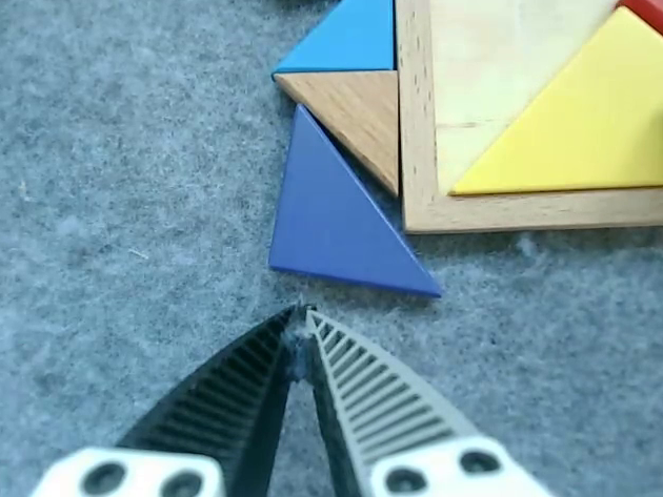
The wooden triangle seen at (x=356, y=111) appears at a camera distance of 0.126 metres.
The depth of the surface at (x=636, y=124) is 0.120 metres.
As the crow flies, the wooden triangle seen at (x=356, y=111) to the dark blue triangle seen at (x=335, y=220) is 0.029 metres.
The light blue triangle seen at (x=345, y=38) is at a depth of 0.129 metres.
